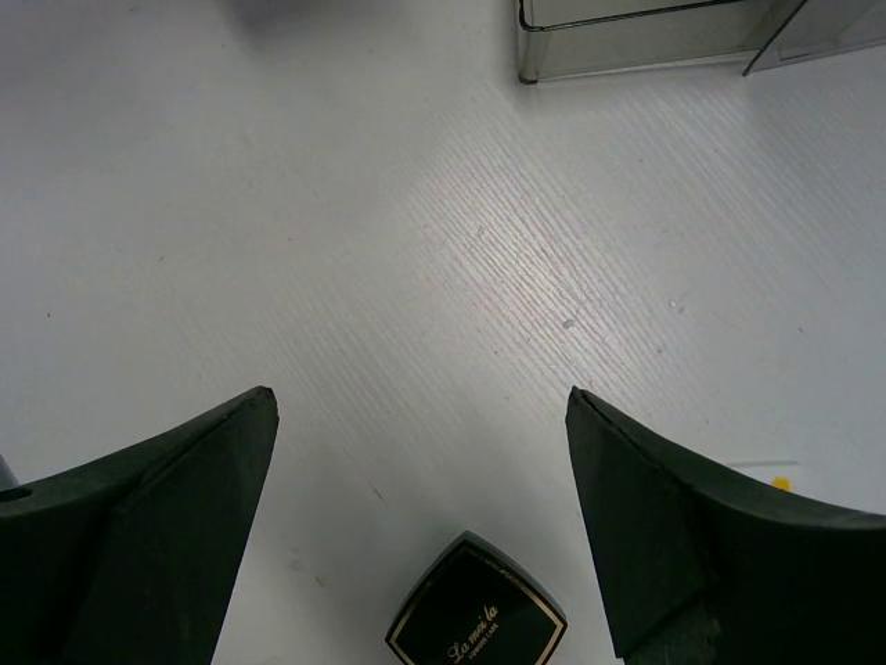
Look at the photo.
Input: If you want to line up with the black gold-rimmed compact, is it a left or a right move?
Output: In this image, the black gold-rimmed compact sits on the gripper's right.
